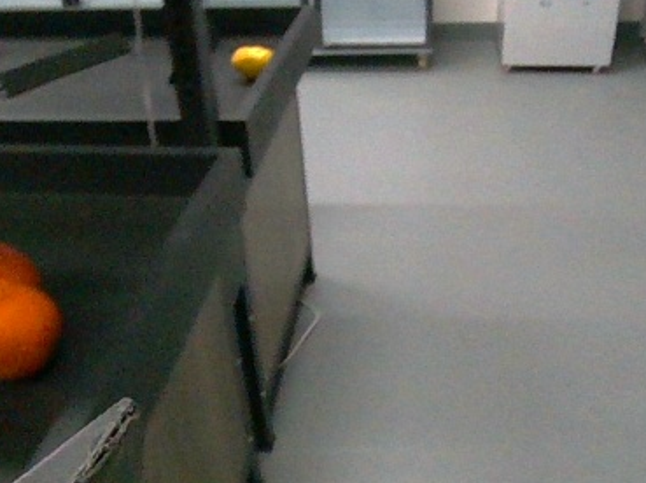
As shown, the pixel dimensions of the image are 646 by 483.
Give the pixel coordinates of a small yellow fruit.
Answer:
[251,60]

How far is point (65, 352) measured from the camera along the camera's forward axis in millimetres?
773

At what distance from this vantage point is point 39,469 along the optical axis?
8.4 centimetres

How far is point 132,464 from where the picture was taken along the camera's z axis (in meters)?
0.10

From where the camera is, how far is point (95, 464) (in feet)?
0.28

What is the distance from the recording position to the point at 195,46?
949mm

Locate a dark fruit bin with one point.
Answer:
[203,370]
